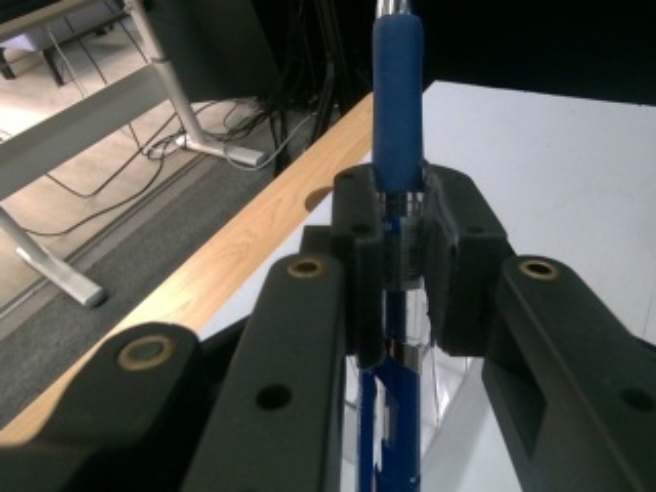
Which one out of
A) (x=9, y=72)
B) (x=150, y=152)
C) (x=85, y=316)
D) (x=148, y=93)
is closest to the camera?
(x=85, y=316)

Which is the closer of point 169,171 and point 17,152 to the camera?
point 17,152

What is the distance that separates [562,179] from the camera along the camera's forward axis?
405 mm

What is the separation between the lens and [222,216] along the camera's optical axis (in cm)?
155.2

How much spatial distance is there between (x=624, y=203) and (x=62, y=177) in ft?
6.99

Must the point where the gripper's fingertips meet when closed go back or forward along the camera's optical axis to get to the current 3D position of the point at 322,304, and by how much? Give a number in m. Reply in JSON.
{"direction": "back", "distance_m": 0.036}

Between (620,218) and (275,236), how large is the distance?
32.1 centimetres

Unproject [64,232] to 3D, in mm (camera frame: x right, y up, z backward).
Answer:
(-928, 47, -1658)

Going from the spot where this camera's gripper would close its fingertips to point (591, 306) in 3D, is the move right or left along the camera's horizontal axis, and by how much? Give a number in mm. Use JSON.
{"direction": "right", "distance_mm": 28}

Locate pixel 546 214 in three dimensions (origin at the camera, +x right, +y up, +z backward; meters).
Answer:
(0.193, 0.028, -0.377)

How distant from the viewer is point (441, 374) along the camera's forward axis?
11.43 inches

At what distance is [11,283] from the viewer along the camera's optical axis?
1497mm

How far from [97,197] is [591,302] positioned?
6.479 ft

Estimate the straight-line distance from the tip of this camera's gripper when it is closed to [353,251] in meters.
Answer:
0.03

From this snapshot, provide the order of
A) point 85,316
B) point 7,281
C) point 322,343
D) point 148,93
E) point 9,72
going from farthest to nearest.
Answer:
point 9,72 > point 148,93 > point 7,281 > point 85,316 > point 322,343

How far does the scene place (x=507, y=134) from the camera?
47.2cm

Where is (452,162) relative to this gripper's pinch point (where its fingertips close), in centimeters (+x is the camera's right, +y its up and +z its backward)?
(11.7, 8.3, -35.2)

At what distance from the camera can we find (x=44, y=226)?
171.7 cm

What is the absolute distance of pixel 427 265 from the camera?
96 millimetres

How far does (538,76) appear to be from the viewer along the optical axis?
0.81 m

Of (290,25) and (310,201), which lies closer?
(310,201)

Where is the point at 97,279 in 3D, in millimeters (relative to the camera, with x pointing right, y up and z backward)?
(-709, -105, -1441)

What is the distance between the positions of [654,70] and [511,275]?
2.708ft

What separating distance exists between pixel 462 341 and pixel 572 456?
1.33 inches

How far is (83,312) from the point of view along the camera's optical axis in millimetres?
1348

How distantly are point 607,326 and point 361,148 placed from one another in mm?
506

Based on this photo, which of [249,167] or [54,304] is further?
[249,167]
